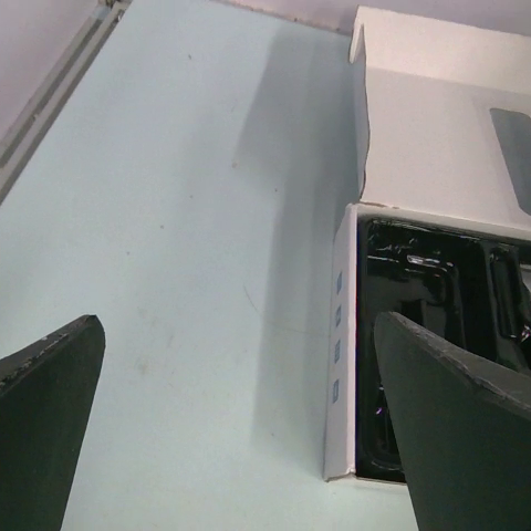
Question: Give the horizontal offset in the image from the fingertips to the box lid seen at (521, 144). [cm] Return JSON. Count right as positive.
Answer: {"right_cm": 27.4}

Question: If the hand keeps moving straight where it points, how far until the fingertips are level with the box lid seen at (521, 144)? [cm] Return JSON.
Answer: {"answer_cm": 30.6}

